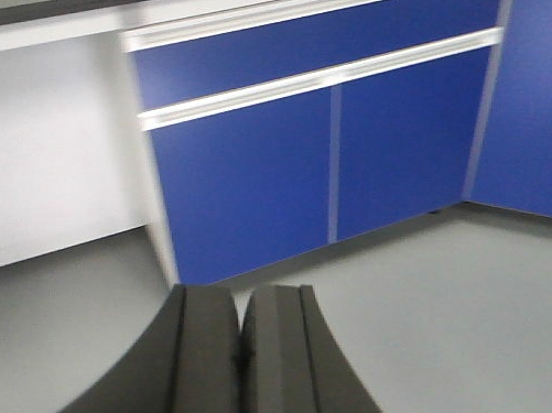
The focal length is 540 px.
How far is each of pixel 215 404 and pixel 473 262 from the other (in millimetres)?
1390

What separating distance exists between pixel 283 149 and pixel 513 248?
72.8 cm

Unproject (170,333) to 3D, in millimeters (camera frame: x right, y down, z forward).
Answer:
(-19, 23, 97)

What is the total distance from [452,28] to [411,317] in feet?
2.04

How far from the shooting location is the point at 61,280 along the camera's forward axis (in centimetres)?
140.3

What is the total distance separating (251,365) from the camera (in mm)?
91

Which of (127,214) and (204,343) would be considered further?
(127,214)

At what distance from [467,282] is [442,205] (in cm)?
18.9

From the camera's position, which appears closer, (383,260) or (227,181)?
(227,181)

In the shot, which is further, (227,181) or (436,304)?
(436,304)

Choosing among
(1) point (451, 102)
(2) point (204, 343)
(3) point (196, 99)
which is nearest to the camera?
(2) point (204, 343)

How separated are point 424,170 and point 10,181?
941 mm

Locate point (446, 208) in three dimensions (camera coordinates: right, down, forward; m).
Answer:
(0.465, 0.005, 1.521)

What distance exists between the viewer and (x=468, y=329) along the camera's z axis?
47.81 inches

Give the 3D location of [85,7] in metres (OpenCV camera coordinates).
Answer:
(-0.300, -0.315, 0.837)

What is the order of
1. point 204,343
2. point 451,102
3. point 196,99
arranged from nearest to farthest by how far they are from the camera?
point 204,343 < point 196,99 < point 451,102

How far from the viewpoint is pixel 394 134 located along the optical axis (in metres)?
1.14

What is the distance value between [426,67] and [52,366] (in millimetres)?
1007

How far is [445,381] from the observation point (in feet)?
3.68

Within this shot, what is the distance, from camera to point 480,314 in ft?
4.09

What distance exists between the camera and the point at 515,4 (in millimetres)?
1063

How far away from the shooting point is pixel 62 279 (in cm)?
140.7

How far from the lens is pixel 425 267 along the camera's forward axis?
1.38m
